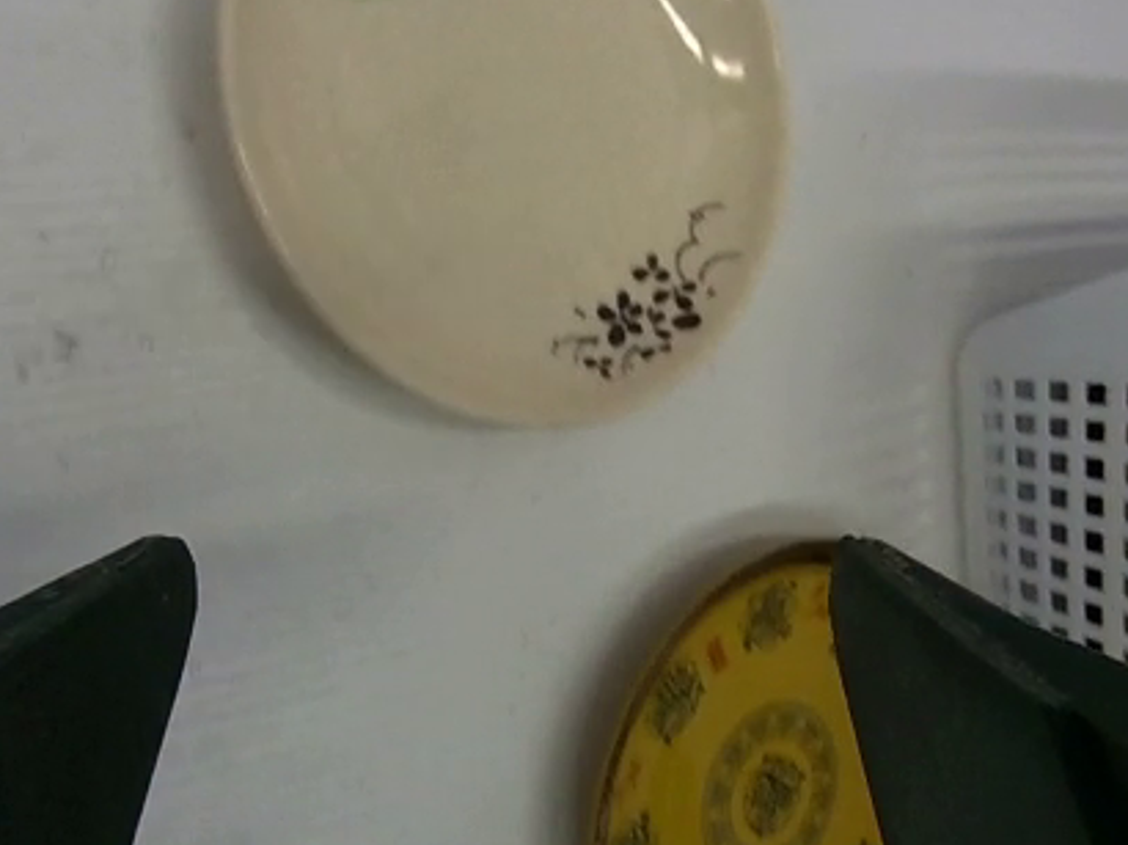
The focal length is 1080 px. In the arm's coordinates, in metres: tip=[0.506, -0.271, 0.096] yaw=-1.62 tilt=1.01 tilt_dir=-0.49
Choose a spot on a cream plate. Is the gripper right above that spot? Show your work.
Cream plate: pixel (502, 100)
Spot straight below the gripper: (281, 517)
Gap right in the image ≈ 0.051 m
Gap up in the image ≈ 0.094 m
Image right, in the arm's axes = (cos(yaw), sin(yaw)) = (cos(-1.62), sin(-1.62)) = (-0.049, -0.999)
Image up, in the arm's axes = (-sin(yaw), cos(yaw)) = (0.999, -0.049)
Move = gap right · image right + gap up · image up = 0.051 · (-0.049, -0.999) + 0.094 · (0.999, -0.049) = (0.091, -0.056) m
Target = tip + move = (0.506, -0.271) + (0.091, -0.056) = (0.597, -0.327) m
Distance to move = √(0.091² + (-0.056)²) = 0.107 m
Lined up (within 0.02 m)? 0.107 ≥ 0.02, so no
